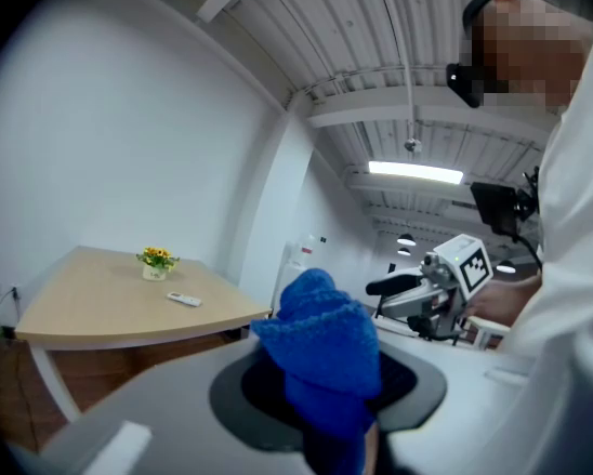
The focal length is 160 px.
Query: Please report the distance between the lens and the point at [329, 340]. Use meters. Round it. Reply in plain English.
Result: Measured from the camera, the point at [329, 340] is 0.06 m away.
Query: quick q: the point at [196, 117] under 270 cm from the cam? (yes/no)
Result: yes
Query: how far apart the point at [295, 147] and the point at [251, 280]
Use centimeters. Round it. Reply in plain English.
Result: A string stretched from the point at [295, 147] to the point at [251, 280] would measure 150 cm.
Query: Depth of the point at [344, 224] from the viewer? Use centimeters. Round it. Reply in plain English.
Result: Relative to the camera, the point at [344, 224] sits at a depth of 354 cm.
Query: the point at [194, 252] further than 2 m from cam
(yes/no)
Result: no
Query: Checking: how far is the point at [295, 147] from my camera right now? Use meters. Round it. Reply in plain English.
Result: Looking through the camera, the point at [295, 147] is about 1.73 m away.
